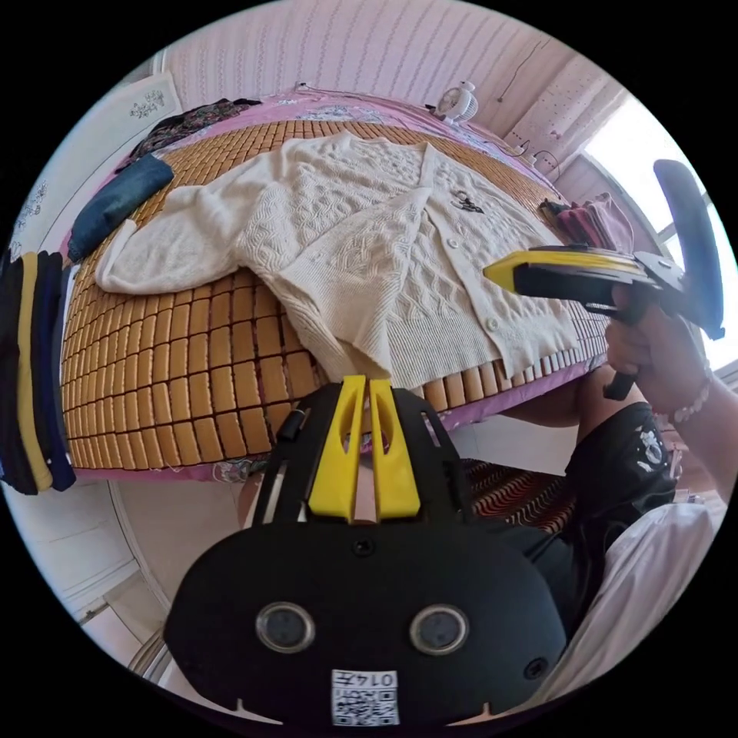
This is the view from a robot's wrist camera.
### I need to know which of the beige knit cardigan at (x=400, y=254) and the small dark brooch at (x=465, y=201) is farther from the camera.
The small dark brooch

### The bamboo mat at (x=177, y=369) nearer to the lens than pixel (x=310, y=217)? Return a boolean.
True

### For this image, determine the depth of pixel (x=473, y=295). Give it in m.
0.265 m

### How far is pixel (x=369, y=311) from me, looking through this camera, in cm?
23.2 cm

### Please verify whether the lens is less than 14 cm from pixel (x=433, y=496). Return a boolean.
True

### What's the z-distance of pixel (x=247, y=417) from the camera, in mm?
190 mm

